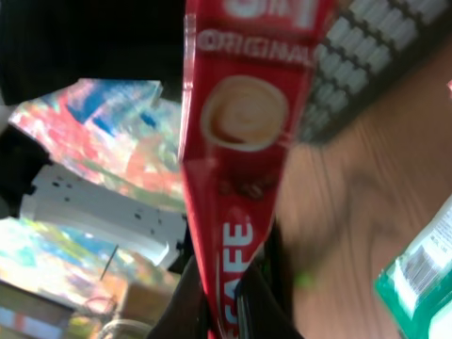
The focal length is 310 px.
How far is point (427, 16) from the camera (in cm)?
36.6
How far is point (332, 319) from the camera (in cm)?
34.2
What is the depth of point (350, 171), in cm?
41.9
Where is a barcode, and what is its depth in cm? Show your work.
Pixel: (420, 268)
Opposite edges: (408, 258), (431, 285)
Size in the image = √((431 - 408)² + (285 - 258)²) = 35 px
Physical size ≈ 3.1 cm
Distance = focal length × physical size / size in the image = 310 × 3.1 / 35 = 27.5 cm
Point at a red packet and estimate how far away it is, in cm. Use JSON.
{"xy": [252, 38], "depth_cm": 6.4}
